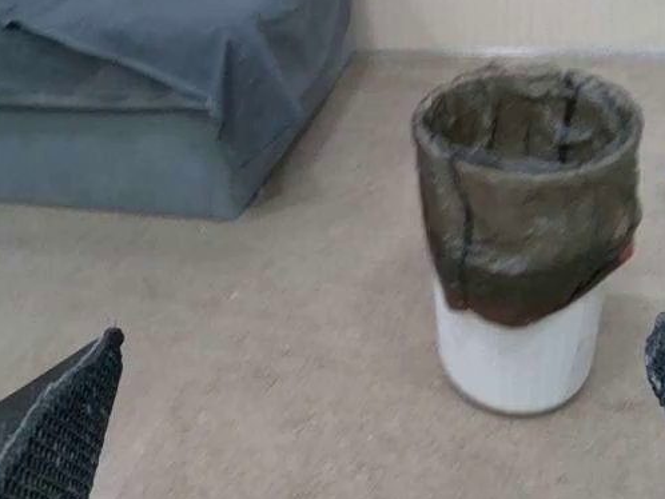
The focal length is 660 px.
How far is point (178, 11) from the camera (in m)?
1.10
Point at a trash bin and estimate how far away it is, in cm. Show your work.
Pixel: (529, 251)
Opposite edges: (427, 239), (631, 242)
Span in pixels = √((631 - 427)² + (242 - 239)²) = 204 px
Actual span ≈ 22.2 cm
Distance from the camera = focal length · actual span / span in pixels = 660 · 22.2 / 204 = 71.8 cm
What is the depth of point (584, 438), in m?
0.77
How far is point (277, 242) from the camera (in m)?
1.15
